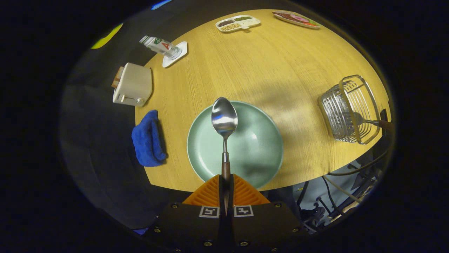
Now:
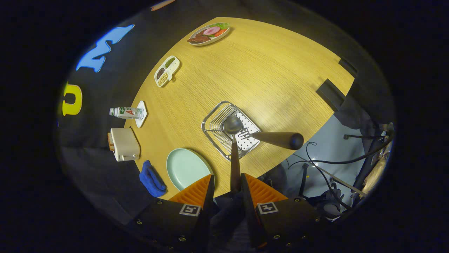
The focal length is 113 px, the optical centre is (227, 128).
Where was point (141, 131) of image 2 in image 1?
[164, 72]
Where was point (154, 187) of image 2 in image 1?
[149, 153]
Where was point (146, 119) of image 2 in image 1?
[180, 60]
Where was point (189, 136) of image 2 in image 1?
[256, 92]
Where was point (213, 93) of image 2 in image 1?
[305, 61]
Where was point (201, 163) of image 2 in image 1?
[261, 137]
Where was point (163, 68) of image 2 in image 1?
[232, 20]
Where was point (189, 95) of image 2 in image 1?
[271, 49]
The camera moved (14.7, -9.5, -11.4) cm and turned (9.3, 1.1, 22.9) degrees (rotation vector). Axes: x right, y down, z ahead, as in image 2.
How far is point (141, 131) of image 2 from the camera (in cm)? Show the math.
Same point in image 1: (164, 72)
Lens distortion: too large to triangulate
Depth ≈ 48.2 cm
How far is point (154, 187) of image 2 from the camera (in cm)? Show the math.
Same point in image 1: (149, 153)
Lens distortion: too large to triangulate
Depth ≈ 34.8 cm
